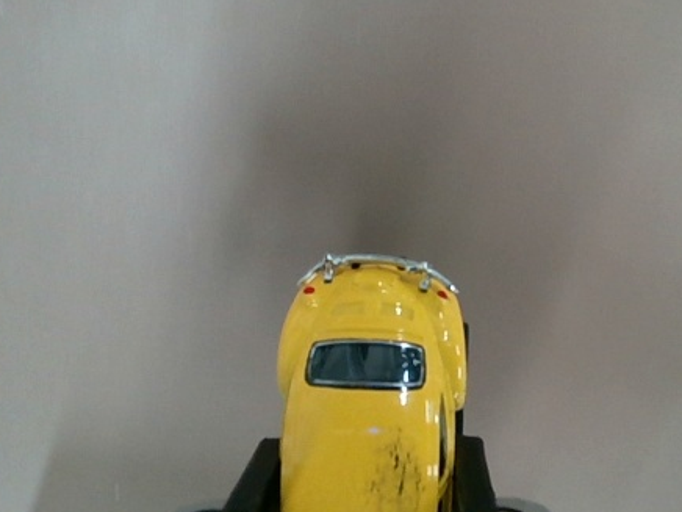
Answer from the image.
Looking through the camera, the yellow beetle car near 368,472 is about 12 cm away.
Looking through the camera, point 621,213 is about 40 cm away.
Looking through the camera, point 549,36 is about 36 cm away.
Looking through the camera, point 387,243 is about 38 cm away.
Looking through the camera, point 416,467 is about 12 cm away.
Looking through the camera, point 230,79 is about 33 cm away.
